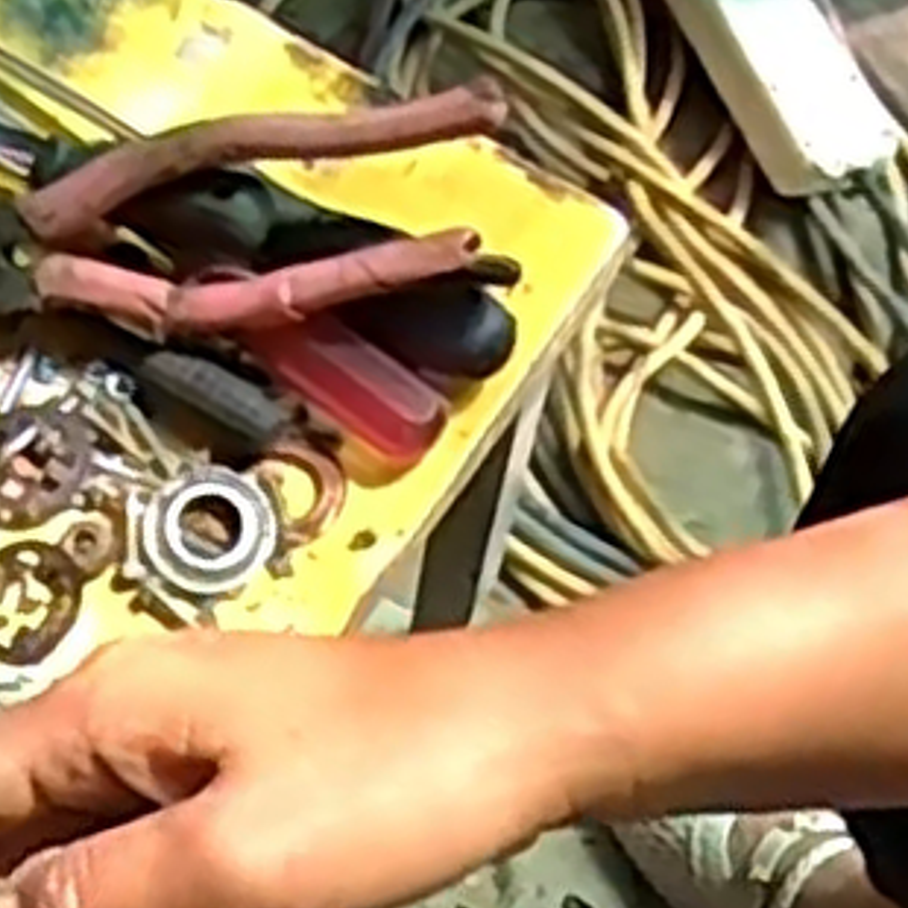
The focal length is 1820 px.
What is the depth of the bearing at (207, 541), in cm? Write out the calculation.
Endpoints: (134, 533), (280, 533)
True size: about 3.8 cm
Size in pixels = 280 - 134 = 146 px
Distance = focal length * true size / size in pixels = 1820 * 3.8 / 146 = 47.4 cm
